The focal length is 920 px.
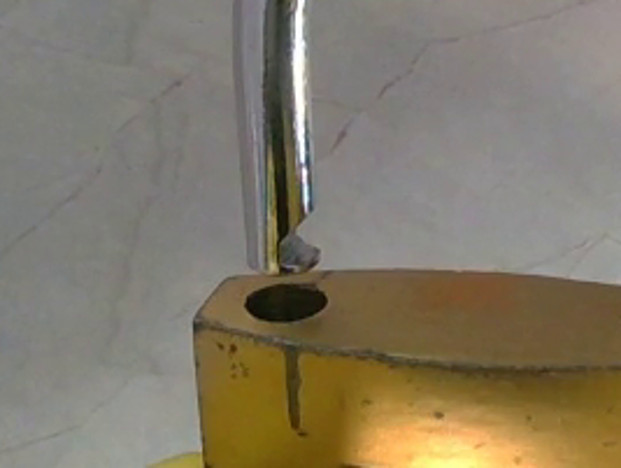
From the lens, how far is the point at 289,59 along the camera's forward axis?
0.086 meters

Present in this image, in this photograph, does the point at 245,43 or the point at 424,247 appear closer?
the point at 245,43

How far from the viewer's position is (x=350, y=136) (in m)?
0.290

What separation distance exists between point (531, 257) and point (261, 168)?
202 millimetres

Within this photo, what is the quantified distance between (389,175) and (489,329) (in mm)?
207

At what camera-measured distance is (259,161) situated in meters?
0.090

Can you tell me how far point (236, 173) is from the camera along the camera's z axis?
0.285 meters

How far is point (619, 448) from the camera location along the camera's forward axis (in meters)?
0.074

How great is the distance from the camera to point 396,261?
27.6cm

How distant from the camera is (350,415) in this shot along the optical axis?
0.257 ft

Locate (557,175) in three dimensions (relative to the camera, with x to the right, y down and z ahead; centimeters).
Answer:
(8.0, -1.9, 28.7)

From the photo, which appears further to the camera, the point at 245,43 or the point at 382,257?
the point at 382,257

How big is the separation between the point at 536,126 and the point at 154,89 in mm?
122

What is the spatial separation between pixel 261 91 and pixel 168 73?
0.215 metres

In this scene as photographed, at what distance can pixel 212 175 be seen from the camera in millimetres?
285

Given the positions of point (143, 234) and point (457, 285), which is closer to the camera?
point (457, 285)

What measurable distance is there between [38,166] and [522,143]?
148 mm

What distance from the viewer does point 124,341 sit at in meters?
0.268

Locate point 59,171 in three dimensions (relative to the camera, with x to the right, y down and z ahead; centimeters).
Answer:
(-7.2, -1.9, 28.4)

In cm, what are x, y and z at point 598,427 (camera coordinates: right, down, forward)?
(2.4, 1.6, 7.4)

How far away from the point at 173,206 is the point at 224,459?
0.200 m
